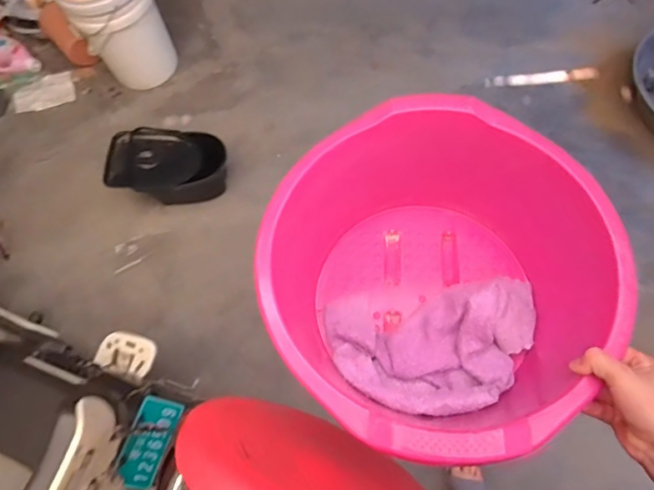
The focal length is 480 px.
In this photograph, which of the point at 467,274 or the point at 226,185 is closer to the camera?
the point at 467,274

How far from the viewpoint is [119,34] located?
74.86 inches

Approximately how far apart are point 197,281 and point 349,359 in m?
1.316

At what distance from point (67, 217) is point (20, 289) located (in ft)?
0.985

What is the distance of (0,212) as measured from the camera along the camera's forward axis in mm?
1848

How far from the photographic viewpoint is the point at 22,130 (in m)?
2.189

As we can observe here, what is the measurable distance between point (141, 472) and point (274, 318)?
0.765 meters

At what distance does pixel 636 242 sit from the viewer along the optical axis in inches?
68.21

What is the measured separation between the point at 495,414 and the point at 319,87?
1745 mm

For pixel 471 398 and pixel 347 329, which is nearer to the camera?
pixel 471 398

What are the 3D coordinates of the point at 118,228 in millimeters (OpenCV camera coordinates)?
(-778, -61, 1802)

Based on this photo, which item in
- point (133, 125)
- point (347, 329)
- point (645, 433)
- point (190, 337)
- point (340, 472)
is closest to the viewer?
point (645, 433)

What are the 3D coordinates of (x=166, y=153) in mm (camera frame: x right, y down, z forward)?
(-589, -335, 1769)

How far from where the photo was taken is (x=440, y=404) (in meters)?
0.566

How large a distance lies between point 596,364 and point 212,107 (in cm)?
197.4

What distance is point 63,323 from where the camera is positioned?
1.734m

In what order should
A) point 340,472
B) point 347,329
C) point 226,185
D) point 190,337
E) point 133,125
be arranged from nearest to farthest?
point 340,472 → point 347,329 → point 190,337 → point 226,185 → point 133,125

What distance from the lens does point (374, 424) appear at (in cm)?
44.9

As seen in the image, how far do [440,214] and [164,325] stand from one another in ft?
3.862

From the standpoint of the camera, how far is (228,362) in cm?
167.2

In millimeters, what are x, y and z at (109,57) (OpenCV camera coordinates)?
(-909, -783, 2016)

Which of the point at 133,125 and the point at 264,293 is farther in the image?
the point at 133,125

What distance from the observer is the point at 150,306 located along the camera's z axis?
1.823 meters
